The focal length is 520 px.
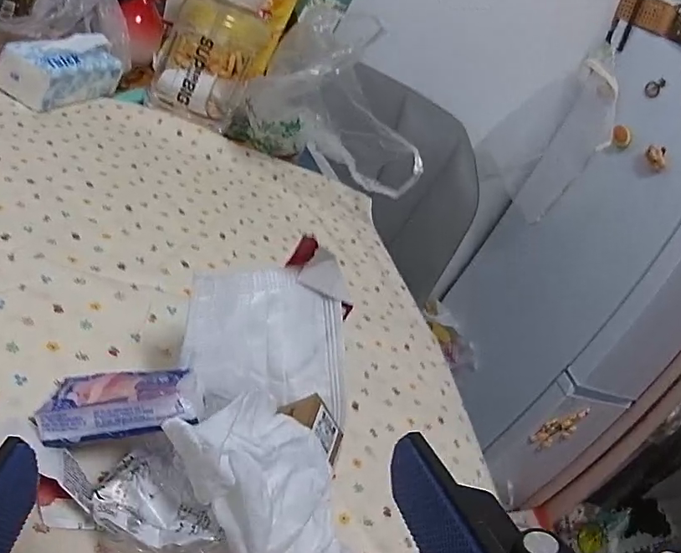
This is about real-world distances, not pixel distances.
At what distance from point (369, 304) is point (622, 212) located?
36.84 inches

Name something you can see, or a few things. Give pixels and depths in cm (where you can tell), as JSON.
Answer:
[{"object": "crumpled white tissue", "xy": [270, 496], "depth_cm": 18.5}, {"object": "tissue pack", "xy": [62, 73], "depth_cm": 46.9}, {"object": "small brown cardboard box", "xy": [315, 422]}, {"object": "flat white paper bag", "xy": [261, 338], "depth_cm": 28.5}]

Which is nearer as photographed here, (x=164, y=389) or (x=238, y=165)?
(x=164, y=389)

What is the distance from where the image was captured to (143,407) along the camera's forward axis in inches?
7.86

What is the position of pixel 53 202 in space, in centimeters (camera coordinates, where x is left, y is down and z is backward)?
(22.7, -6.3, -36.4)

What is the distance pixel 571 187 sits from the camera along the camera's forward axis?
126.1 cm

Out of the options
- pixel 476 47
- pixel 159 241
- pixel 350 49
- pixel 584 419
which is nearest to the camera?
pixel 159 241

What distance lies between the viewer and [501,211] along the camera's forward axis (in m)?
1.471

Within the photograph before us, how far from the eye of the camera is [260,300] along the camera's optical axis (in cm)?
28.3

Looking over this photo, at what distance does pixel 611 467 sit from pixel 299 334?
155.0cm

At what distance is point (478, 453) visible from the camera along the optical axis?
0.416 meters

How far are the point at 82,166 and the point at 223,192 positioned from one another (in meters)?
0.155

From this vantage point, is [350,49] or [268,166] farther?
[268,166]

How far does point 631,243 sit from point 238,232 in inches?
40.04

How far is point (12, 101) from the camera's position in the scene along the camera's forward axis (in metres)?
0.468

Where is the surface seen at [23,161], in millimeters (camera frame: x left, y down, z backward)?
(276, -108, -388)

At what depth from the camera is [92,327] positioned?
0.949ft

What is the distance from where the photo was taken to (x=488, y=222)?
4.872 ft
